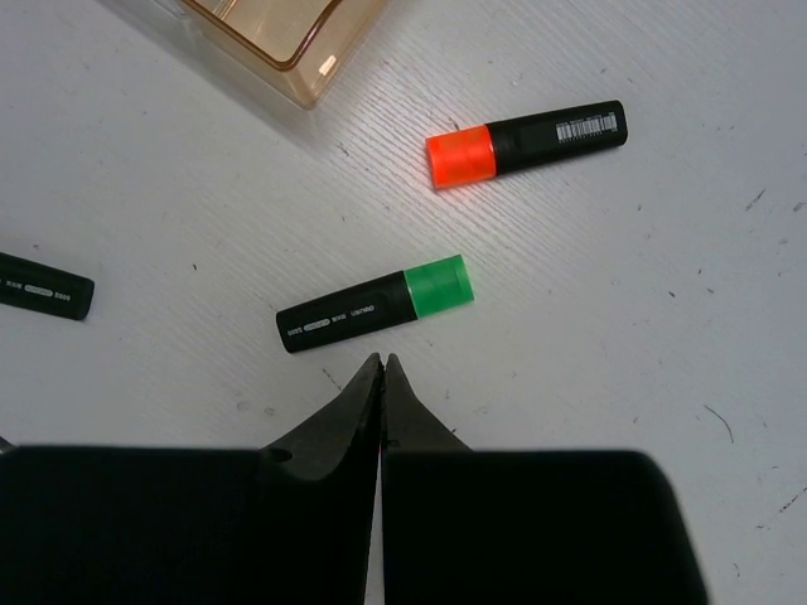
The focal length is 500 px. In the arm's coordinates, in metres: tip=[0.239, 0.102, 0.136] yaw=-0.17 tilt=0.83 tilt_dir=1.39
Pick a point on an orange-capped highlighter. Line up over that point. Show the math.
Orange-capped highlighter: at (492, 150)
Where the gripper would land: (390, 329)
Offset right in the image ≈ 0.052 m
Offset up in the image ≈ 0.092 m
Image right, in the arm's axes = (cos(yaw), sin(yaw)) = (cos(-0.17), sin(-0.17)) = (0.986, -0.169)
Image up, in the arm's axes = (-sin(yaw), cos(yaw)) = (0.169, 0.986)
Move = offset right × image right + offset up × image up = 0.052 × (0.986, -0.169) + 0.092 × (0.169, 0.986) = (0.067, 0.082) m
New position = tip + move = (0.239, 0.102) + (0.067, 0.082) = (0.306, 0.184) m
Distance to move = √(0.067² + 0.082²) = 0.106 m
Lined up already (within 0.02 m)? 0.106 ≥ 0.02, so no
